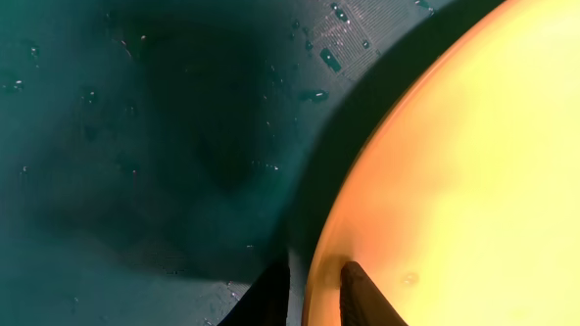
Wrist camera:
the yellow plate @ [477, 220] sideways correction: 5cm to the right
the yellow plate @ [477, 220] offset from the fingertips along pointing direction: 1cm
